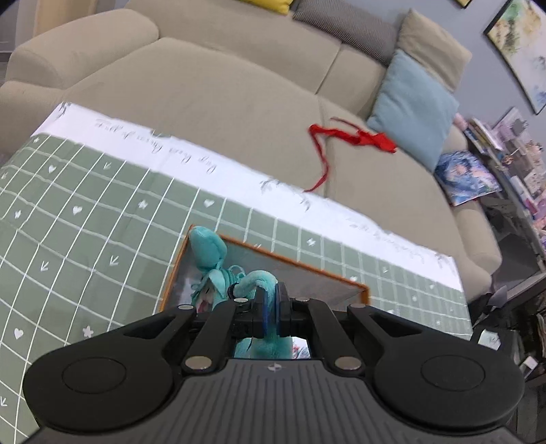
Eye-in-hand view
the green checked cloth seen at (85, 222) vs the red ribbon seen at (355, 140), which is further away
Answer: red ribbon
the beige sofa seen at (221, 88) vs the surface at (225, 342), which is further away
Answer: beige sofa seen at (221, 88)
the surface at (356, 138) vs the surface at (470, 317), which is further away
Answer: surface at (470, 317)
